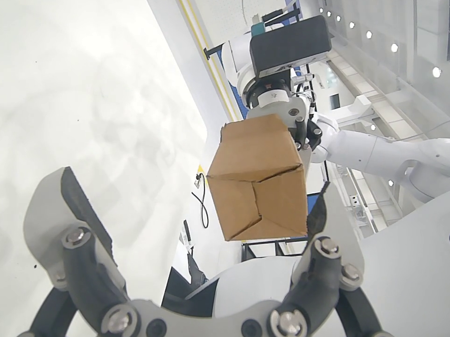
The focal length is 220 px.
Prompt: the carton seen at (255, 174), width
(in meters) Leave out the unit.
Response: 0.083

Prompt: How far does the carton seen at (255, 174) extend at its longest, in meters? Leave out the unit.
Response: 0.140

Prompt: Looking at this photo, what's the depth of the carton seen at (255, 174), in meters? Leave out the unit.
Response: 0.194

